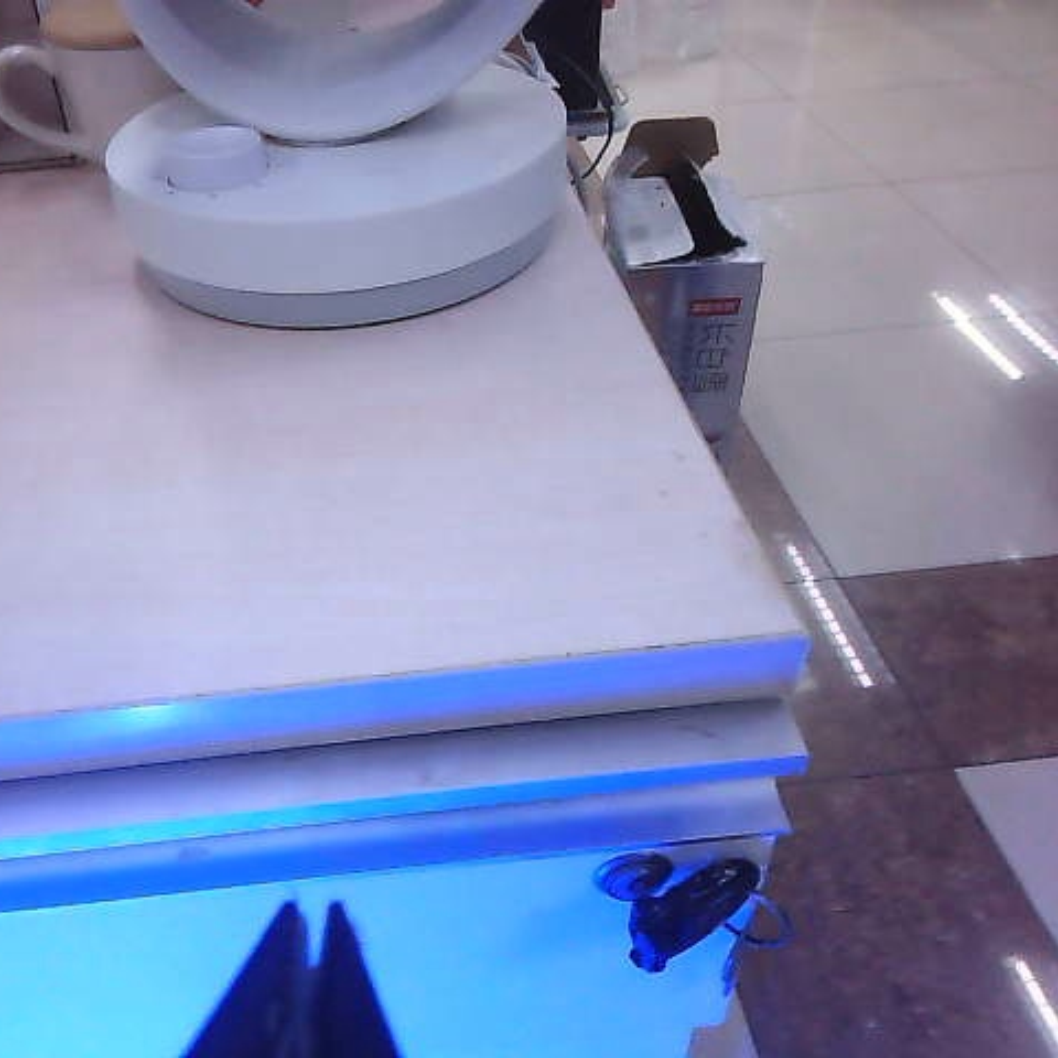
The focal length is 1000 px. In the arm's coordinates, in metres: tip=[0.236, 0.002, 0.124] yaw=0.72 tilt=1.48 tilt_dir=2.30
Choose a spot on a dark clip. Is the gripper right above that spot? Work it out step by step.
Dark clip: pixel (686, 902)
Going straight down, the gripper lands: below the picture
Gap right in the picture: about 0.071 m
Gap up in the picture: about 0.117 m
Picture right, in the arm's axes = (cos(yaw), sin(yaw)) = (cos(0.72), sin(0.72)) = (0.752, 0.659)
Picture up, in the arm's axes = (-sin(yaw), cos(yaw)) = (-0.659, 0.752)
Move = gap right * picture right + gap up * picture up = 0.071 * (0.752, 0.659) + 0.117 * (-0.659, 0.752) = (-0.024, 0.135) m
New position = tip + move = (0.236, 0.002) + (-0.024, 0.135) = (0.212, 0.137) m
Length of the move = sqrt((-0.024)^2 + 0.135^2) = 0.137 m
Lined up (within 0.02 m)? 0.137 >= 0.02, so no
